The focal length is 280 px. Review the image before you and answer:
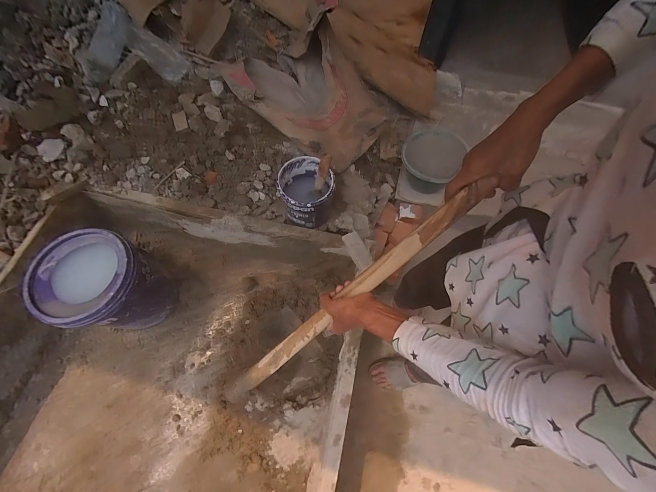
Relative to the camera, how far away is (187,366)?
1082 millimetres

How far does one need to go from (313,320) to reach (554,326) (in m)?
0.374

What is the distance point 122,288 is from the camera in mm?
837

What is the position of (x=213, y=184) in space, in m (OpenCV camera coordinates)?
(-0.433, -0.231, 1.054)

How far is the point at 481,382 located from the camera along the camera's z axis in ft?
1.024

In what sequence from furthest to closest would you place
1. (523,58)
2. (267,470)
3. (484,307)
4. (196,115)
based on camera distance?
1. (523,58)
2. (196,115)
3. (267,470)
4. (484,307)

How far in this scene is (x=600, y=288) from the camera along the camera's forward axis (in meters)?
0.198

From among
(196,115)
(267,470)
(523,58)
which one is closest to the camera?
(267,470)

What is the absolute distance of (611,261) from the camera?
18.7 centimetres

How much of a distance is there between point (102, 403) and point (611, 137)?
1.461m

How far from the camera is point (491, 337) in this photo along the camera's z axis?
39.1cm

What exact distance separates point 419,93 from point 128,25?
130.0 cm

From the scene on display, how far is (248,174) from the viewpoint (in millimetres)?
1060

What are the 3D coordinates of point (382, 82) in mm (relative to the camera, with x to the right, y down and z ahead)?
(264, -787, 1349)

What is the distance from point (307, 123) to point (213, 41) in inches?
18.66

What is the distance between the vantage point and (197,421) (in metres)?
1.012

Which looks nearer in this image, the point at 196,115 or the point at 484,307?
the point at 484,307

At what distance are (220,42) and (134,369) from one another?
128.5 centimetres

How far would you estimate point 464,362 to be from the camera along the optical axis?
33.6cm

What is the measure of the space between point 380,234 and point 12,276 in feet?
4.253

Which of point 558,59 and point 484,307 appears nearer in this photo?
point 484,307

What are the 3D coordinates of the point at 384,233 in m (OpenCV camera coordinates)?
(0.242, -0.056, 1.204)
